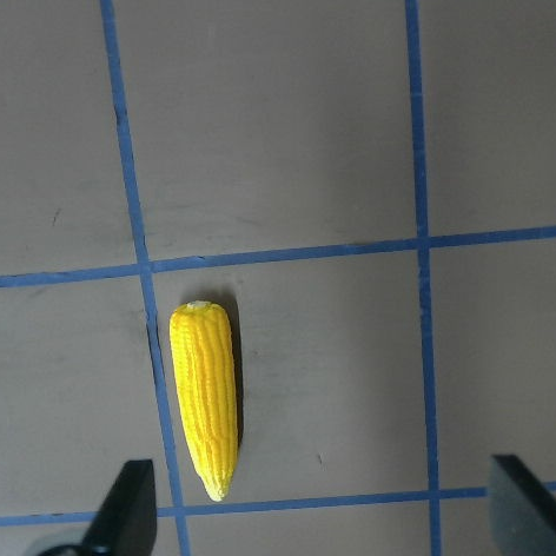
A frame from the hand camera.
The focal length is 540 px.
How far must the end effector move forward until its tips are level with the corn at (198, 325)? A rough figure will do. ~0.28m
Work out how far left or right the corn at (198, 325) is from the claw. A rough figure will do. Left by 0.07m
